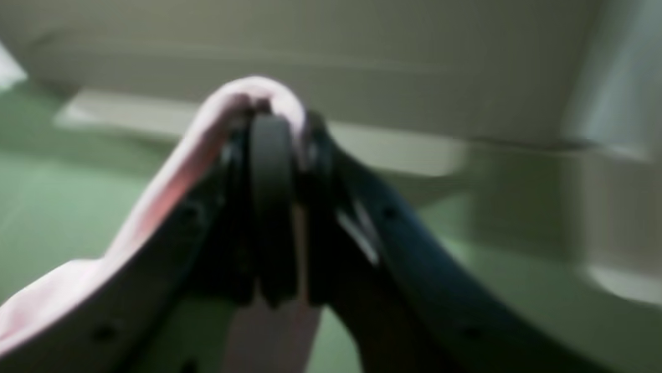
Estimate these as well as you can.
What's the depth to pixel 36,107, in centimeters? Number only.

58.6

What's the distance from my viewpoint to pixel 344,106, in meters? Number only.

0.511

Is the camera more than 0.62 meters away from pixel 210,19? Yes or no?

No

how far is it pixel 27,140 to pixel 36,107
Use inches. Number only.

2.3

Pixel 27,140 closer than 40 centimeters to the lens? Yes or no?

No

